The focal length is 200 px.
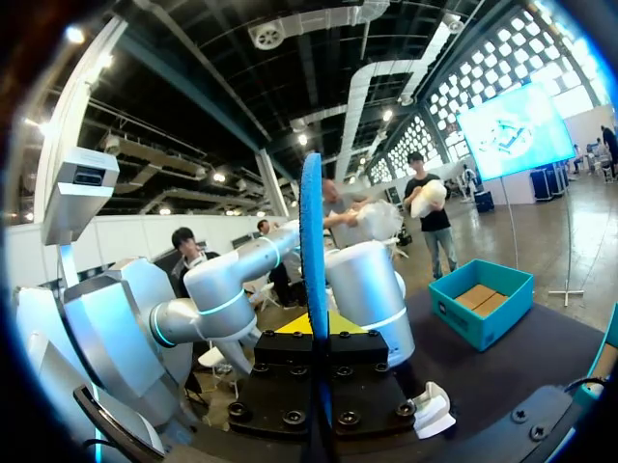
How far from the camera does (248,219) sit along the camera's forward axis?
5.938 meters

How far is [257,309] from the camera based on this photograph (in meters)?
4.132

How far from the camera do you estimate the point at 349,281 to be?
266 millimetres

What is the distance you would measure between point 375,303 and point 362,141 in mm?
7525

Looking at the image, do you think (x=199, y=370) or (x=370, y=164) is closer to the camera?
(x=199, y=370)

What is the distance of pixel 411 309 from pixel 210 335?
0.873 meters

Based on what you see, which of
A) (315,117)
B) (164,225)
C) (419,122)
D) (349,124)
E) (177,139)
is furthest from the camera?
(419,122)

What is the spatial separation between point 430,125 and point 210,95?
6.665 meters

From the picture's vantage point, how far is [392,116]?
5.641 metres

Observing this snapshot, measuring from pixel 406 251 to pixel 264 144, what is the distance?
4771 mm

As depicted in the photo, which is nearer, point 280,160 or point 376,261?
point 376,261

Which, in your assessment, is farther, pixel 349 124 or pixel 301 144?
pixel 301 144

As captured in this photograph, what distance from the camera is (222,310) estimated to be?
14.61 inches

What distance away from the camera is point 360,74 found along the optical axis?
10.747ft

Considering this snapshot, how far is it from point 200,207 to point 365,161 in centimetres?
596.1

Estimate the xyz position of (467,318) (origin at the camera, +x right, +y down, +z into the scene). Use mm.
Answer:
(463, 260, 489)

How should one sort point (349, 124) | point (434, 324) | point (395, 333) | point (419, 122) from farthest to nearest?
1. point (419, 122)
2. point (349, 124)
3. point (434, 324)
4. point (395, 333)

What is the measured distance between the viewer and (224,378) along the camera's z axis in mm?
1764

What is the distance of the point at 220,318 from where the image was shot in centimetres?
36.7

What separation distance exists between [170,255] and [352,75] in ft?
15.697

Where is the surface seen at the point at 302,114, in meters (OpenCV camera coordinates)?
(-0.523, -3.242, 4.638)

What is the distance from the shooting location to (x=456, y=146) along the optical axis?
526.9 centimetres

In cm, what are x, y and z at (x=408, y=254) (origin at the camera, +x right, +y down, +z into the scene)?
(189.2, 36.8, 417.4)
